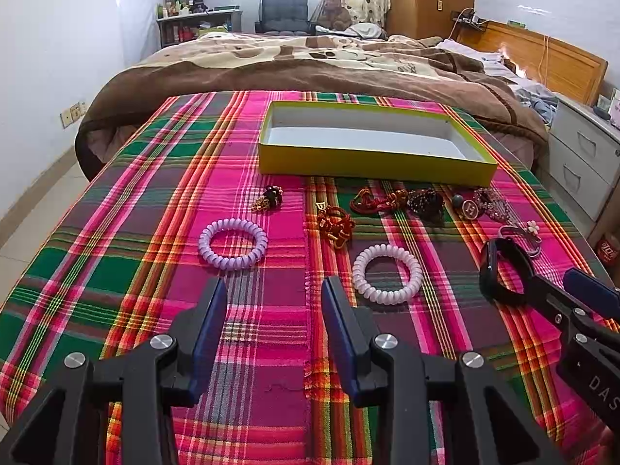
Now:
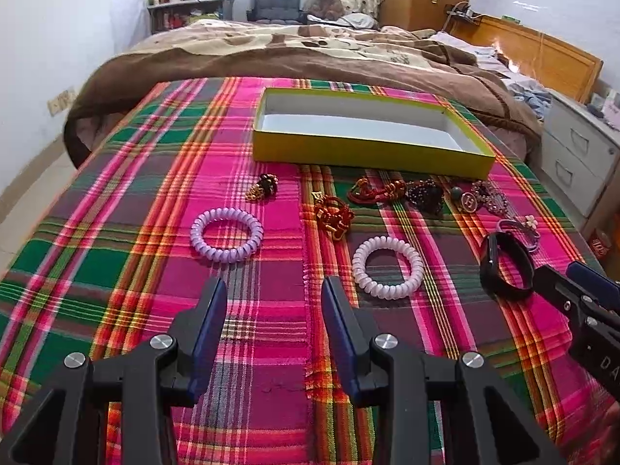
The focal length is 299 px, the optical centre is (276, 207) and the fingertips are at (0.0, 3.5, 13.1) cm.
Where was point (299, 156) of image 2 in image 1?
[304, 168]
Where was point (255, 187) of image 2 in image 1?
[261, 198]
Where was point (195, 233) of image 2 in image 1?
[203, 242]
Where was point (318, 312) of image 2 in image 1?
[318, 317]
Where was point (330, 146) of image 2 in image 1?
[334, 158]
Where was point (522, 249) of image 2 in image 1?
[522, 255]
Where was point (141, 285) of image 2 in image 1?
[151, 290]
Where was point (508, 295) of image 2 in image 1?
[508, 300]
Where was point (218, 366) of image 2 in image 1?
[222, 366]
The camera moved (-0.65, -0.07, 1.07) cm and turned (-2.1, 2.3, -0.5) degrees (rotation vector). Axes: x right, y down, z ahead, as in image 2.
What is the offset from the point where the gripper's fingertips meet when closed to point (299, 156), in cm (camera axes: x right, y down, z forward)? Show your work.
Same point in image 1: (304, 168)
Lens distortion: small
Without the rotation = (304, 168) rotated by (2.1, -2.3, 0.5) degrees = (292, 157)
Shift in x = 292 - 299 = -7 px, too small to triangulate
Estimated depth ≈ 29.0 cm
Right of the camera = (x - centre x) * depth / focal length = (299 - 276) * 29.0 / 299 = 2.2 cm
Down from the camera = (y - centre y) * depth / focal length = (156 - 207) * 29.0 / 299 = -4.9 cm
From the fingertips = (right, down, depth) - fingertips = (2.2, -4.9, 29.0) - (0.0, 3.5, 13.1) = (2.2, -8.4, 15.9) cm
Between the fingers? no
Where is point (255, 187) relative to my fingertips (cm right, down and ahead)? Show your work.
Same point in image 1: (261, 198)
Lens distortion: small
Without the rotation = (261, 198) rotated by (2.1, -2.3, 0.5) degrees = (249, 187)
Shift in x = 249 - 255 = -6 px, too small to triangulate
Estimated depth ≈ 25.3 cm
Right of the camera = (x - centre x) * depth / focal length = (255 - 276) * 25.3 / 299 = -1.8 cm
Down from the camera = (y - centre y) * depth / focal length = (187 - 207) * 25.3 / 299 = -1.7 cm
From the fingertips = (right, down, depth) - fingertips = (-1.8, -1.7, 25.3) - (0.0, 3.5, 13.1) = (-1.8, -5.2, 12.2) cm
Between the fingers? no
